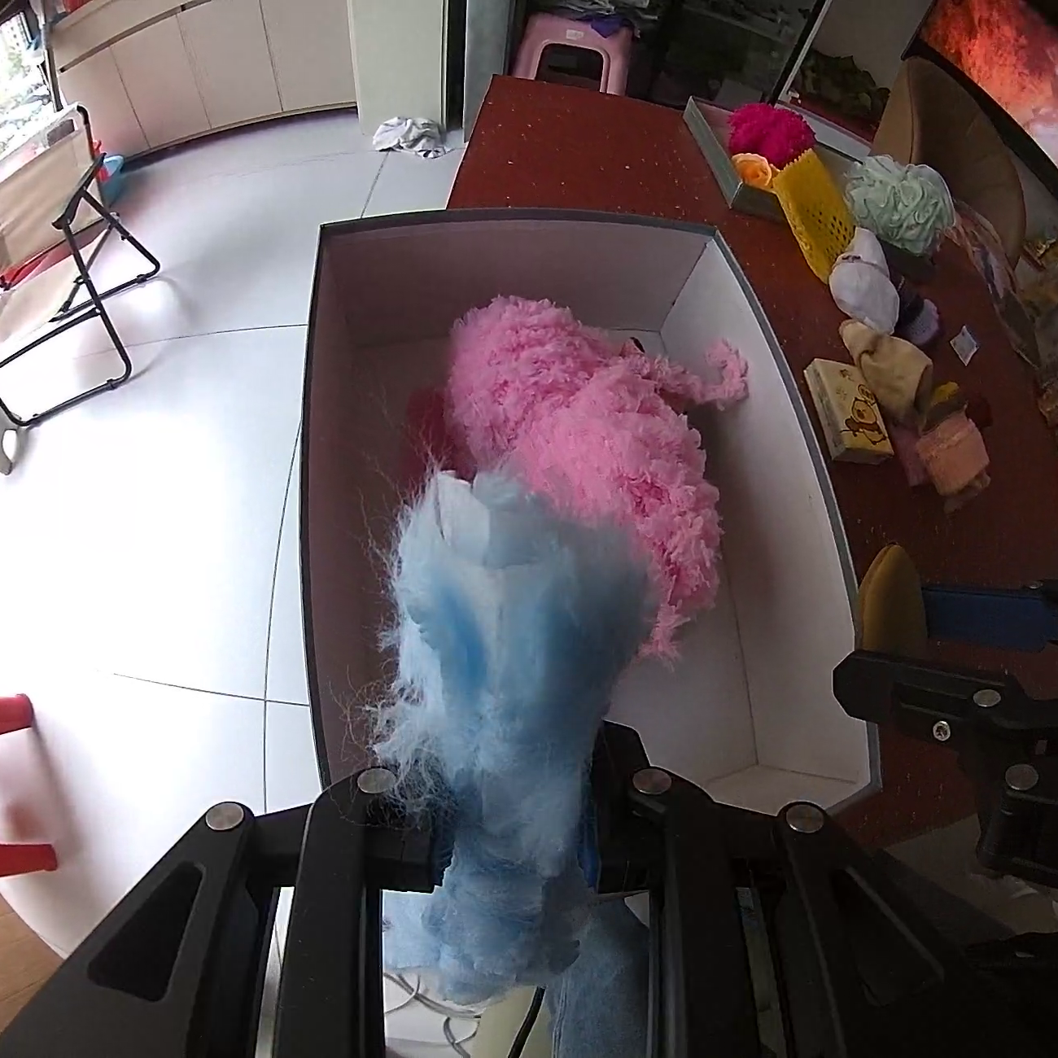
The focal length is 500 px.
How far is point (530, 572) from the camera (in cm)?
6.4
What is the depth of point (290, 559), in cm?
72.2
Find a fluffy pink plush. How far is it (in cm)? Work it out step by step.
Pixel: (558, 405)
Edge pixels: (471, 459), (717, 495)
Size in pixels = sqrt((717 - 471)^2 + (495 - 459)^2) = 249 px
Real size: about 9.3 cm
Distance from the camera = focal length * real size / size in pixels = 500 * 9.3 / 249 = 18.7 cm
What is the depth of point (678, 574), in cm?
16.1
